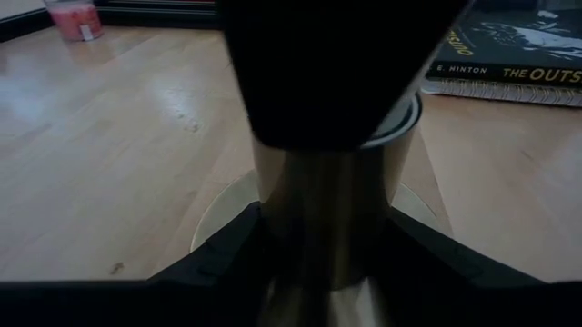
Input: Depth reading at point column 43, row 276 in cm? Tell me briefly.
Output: Point column 43, row 276 is at a depth of 11.9 cm.
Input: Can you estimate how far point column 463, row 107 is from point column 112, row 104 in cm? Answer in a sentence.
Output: In the real scene, point column 112, row 104 and point column 463, row 107 are separated by 28.1 cm, point to point.
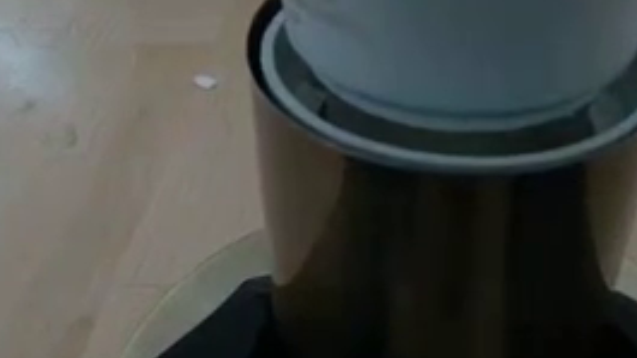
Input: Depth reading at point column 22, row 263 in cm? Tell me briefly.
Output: Point column 22, row 263 is at a depth of 16.8 cm.
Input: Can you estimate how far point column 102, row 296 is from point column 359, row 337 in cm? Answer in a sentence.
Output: In the real scene, point column 359, row 337 and point column 102, row 296 are separated by 9.4 cm, point to point.
